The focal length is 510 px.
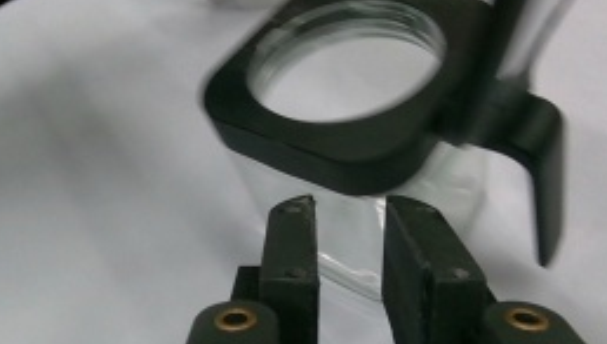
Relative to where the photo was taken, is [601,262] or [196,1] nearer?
[601,262]

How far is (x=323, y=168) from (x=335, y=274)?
77 mm

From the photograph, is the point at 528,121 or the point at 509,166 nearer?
the point at 528,121

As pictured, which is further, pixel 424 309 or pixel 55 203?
pixel 55 203

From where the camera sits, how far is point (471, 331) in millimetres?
73

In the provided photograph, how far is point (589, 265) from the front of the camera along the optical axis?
0.576ft

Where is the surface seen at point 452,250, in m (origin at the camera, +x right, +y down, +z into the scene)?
(0.024, 0.013, 0.082)

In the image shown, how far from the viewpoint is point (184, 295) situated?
209 millimetres

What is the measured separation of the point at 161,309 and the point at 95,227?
0.07m

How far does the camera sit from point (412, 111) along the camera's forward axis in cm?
13.1

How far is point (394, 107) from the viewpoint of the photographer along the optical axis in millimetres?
134

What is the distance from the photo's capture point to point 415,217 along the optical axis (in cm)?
9.6

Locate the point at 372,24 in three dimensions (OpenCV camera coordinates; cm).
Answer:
(2.3, -4.8, 17.1)

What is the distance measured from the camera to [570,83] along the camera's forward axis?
9.24 inches

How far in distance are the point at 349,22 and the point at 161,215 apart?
12.8cm

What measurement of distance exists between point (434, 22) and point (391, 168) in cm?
5.3

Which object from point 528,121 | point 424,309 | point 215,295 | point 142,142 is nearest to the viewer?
point 424,309

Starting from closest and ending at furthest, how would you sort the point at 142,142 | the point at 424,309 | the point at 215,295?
the point at 424,309
the point at 215,295
the point at 142,142

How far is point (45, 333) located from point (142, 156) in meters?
0.10

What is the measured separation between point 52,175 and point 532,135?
0.25 m

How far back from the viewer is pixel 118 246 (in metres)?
0.24

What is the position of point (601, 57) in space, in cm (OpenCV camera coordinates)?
(14.0, -5.3, 24.1)

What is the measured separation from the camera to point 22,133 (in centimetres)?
31.8
